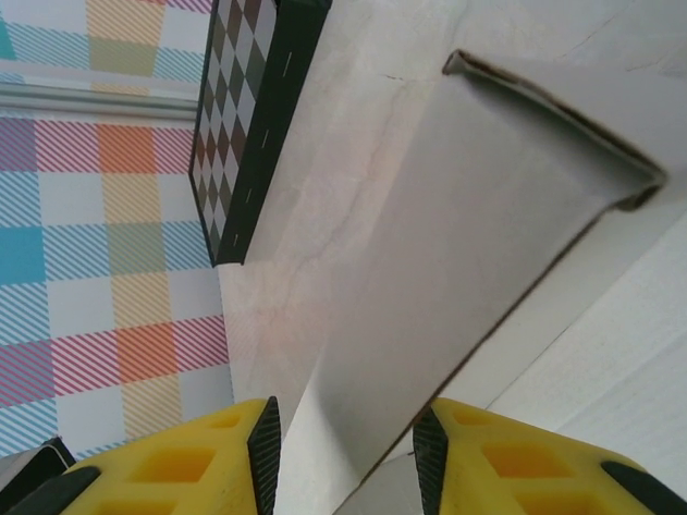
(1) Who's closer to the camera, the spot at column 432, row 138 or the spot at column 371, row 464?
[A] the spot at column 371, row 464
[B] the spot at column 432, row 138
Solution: B
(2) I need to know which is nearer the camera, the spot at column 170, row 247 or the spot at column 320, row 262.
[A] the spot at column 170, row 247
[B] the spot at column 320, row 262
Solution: B
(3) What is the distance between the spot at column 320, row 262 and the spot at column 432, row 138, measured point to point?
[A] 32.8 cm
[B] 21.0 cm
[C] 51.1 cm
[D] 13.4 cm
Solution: A
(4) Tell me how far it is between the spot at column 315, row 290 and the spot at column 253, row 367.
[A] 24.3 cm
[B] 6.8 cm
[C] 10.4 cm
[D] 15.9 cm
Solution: A
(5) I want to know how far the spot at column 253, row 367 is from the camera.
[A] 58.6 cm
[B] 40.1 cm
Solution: A
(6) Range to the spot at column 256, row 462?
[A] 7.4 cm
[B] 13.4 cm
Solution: A
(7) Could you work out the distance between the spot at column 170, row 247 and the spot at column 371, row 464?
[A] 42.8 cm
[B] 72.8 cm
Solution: B
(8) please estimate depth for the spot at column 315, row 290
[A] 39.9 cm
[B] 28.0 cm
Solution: A
